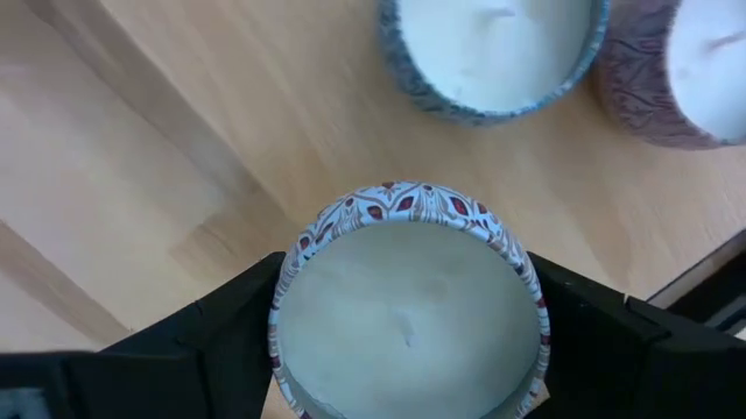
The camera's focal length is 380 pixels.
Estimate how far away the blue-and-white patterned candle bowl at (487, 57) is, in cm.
10.5
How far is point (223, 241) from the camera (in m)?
0.192
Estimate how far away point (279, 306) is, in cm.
8.4
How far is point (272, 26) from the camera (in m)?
0.128
